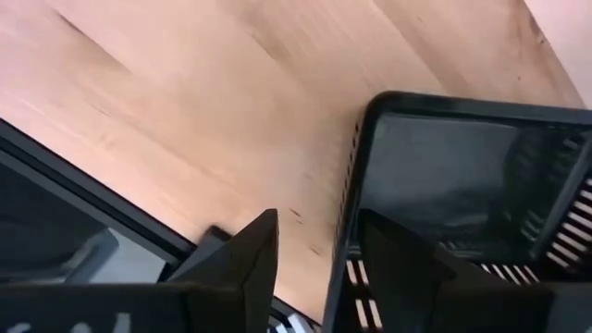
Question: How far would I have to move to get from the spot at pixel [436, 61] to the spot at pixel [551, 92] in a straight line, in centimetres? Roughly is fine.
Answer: roughly 6 centimetres

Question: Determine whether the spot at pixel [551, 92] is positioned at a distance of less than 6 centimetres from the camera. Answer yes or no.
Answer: No

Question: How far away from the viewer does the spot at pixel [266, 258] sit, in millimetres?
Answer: 77 millimetres.

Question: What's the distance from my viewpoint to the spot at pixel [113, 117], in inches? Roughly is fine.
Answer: Depth: 5 inches.

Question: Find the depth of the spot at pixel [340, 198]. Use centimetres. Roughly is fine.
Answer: Roughly 16 centimetres from the viewpoint.

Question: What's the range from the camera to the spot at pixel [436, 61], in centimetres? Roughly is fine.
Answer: Maybe 13 centimetres.

